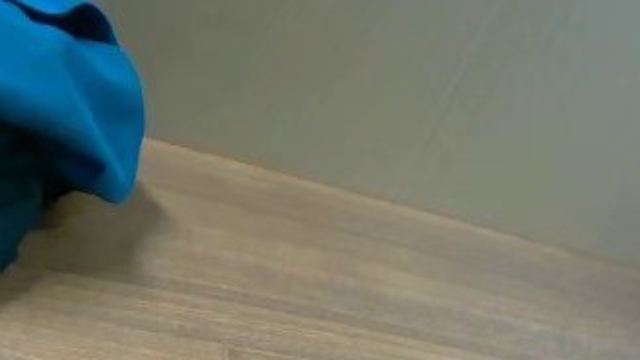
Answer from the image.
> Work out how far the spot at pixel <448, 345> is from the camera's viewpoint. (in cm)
47.6 centimeters.
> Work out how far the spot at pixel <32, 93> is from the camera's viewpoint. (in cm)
32.6 centimeters.
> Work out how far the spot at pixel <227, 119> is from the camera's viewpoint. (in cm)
60.4 centimeters.
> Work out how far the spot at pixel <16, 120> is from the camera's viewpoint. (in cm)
32.0 centimeters.
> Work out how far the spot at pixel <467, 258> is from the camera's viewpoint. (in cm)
62.3 centimeters.
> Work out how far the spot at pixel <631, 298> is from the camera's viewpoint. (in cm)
69.2 centimeters.
